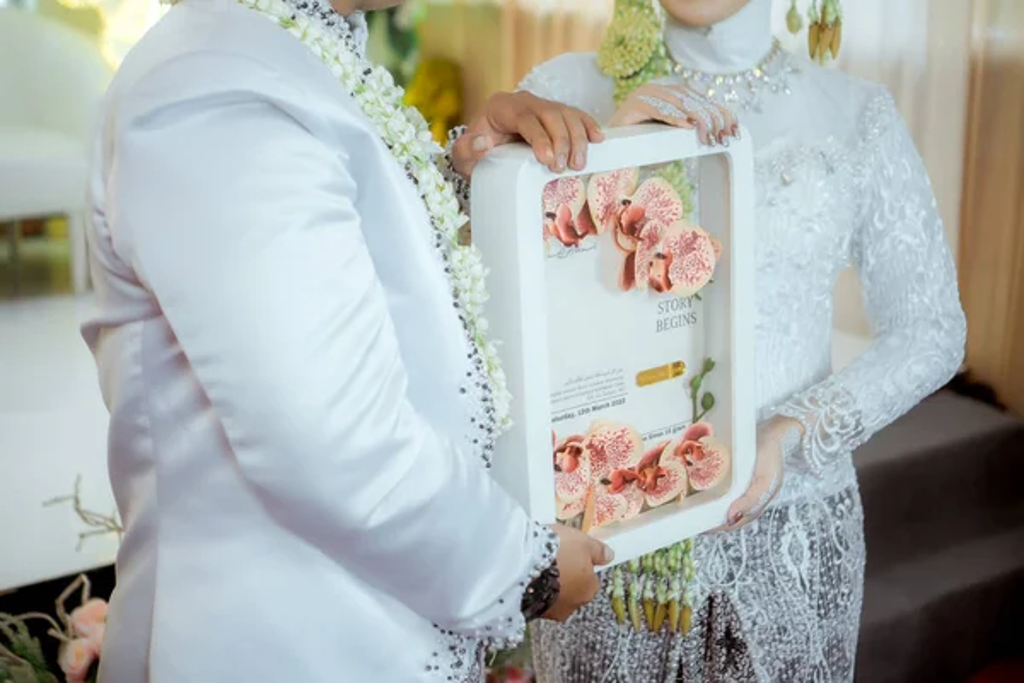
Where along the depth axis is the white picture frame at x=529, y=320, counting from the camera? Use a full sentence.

The z-distance from the camera to the white picture frame at x=529, y=320 is 157.4 cm.

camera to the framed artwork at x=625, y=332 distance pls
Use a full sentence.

The distance from the camera to the framed artwork at x=625, y=332 is 170.6 cm.

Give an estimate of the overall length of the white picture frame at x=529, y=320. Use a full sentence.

Judging from the image, the white picture frame at x=529, y=320 is about 37.0 cm long.

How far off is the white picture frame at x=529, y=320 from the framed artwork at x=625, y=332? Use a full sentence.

A straight line from the framed artwork at x=625, y=332 to the white picture frame at x=529, y=320 would be 15.9 cm long.

